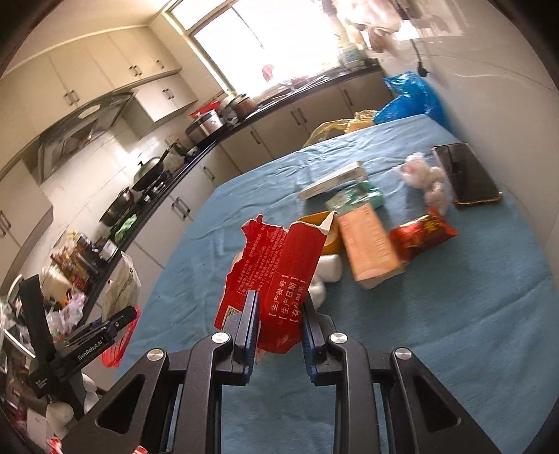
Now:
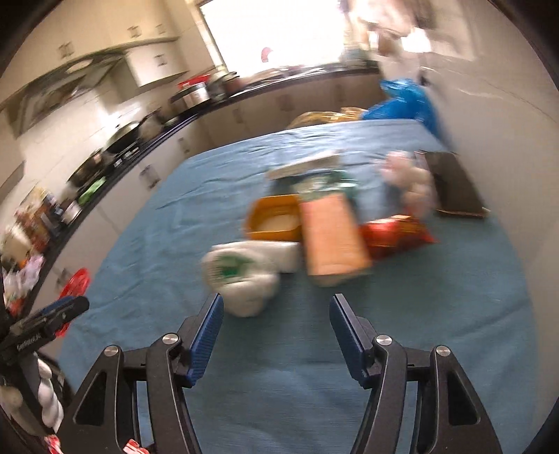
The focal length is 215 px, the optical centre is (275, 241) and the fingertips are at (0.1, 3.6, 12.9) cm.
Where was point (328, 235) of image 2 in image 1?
[364, 243]
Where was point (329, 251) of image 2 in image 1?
[367, 257]
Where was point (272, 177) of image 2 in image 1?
[305, 196]
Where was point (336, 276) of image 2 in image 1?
[375, 278]
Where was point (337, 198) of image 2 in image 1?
[367, 209]
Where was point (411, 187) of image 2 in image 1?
[431, 187]
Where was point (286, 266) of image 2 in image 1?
[331, 277]
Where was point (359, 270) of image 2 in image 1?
[395, 270]
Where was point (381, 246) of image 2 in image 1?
[411, 246]
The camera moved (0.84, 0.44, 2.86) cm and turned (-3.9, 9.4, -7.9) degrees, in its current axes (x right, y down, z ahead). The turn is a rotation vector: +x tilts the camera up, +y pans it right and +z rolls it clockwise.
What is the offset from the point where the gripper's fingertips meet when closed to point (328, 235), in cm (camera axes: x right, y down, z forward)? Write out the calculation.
Same point in image 1: (364, 243)
Lens distortion: small
With the camera's turn undone = (364, 243) rotated by (3.9, -9.4, 7.9) degrees = (325, 238)
Disparity in x = 325 − 328 = -3 px, too small to triangulate
Depth by eye ≈ 20.1 cm
Right of the camera ≈ 5.1 cm
Down from the camera ≈ -0.6 cm
From the fingertips = (right, down, depth) − fingertips = (5.1, -0.6, 20.1) − (0.1, 3.6, 12.9) = (5.0, -4.2, 7.2) cm
Between the fingers? no
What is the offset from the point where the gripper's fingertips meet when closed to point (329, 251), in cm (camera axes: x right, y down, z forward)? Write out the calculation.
Same point in image 1: (367, 257)
Lens distortion: small
With the camera's turn undone = (367, 257) rotated by (3.9, -9.4, 7.9) degrees = (326, 251)
Disparity in x = 326 − 329 = -3 px, too small to triangulate
Depth by eye ≈ 18.7 cm
Right of the camera ≈ 4.9 cm
Down from the camera ≈ 0.9 cm
From the fingertips = (right, down, depth) − fingertips = (4.9, 0.9, 18.7) − (0.1, 3.6, 12.9) = (4.8, -2.7, 5.8) cm
Between the fingers? no
